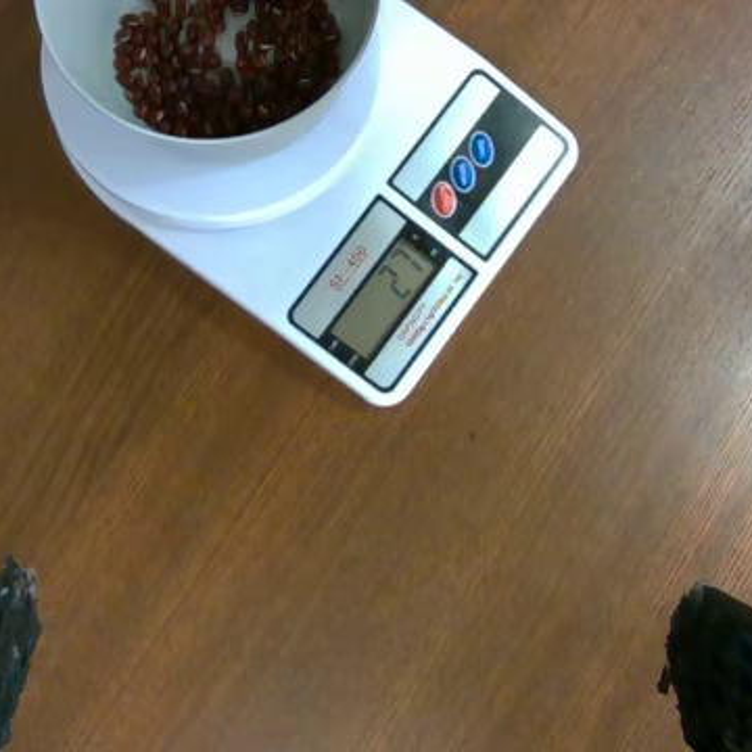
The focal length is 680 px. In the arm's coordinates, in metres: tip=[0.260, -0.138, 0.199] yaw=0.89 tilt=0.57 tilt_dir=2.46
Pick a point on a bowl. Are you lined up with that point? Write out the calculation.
Bowl: at (86, 59)
Going straight down, the gripper lands at: (361, 506)
Offset right in the picture ≈ -0.106 m
Offset up in the picture ≈ 0.170 m
Picture right, in the arm's axes = (cos(yaw), sin(yaw)) = (cos(0.89), sin(0.89)) = (0.629, 0.777)
Picture up, in the arm's axes = (-sin(yaw), cos(yaw)) = (-0.777, 0.629)
Move = offset right × picture right + offset up × picture up = -0.106 × (0.629, 0.777) + 0.170 × (-0.777, 0.629) = (-0.199, 0.025) m
New position = tip + move = (0.260, -0.138) + (-0.199, 0.025) = (0.061, -0.113) m
Distance to move = √((-0.199)² + 0.025²) = 0.201 m
Lined up (within 0.02 m)? 0.201 ≥ 0.02, so no
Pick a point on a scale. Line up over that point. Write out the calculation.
Scale: at (356, 230)
Going straight down, the gripper lands at: (361, 506)
Offset right in the picture ≈ -0.003 m
Offset up in the picture ≈ 0.118 m
Picture right, in the arm's axes = (cos(yaw), sin(yaw)) = (cos(0.89), sin(0.89)) = (0.629, 0.777)
Picture up, in the arm's axes = (-sin(yaw), cos(yaw)) = (-0.777, 0.629)
Move = offset right × picture right + offset up × picture up = -0.003 × (0.629, 0.777) + 0.118 × (-0.777, 0.629) = (-0.094, 0.072) m
New position = tip + move = (0.260, -0.138) + (-0.094, 0.072) = (0.166, -0.066) m
Distance to move = √((-0.094)² + 0.072²) = 0.118 m
Lined up before the move (within 0.02 m)? 0.118 ≥ 0.02, so no
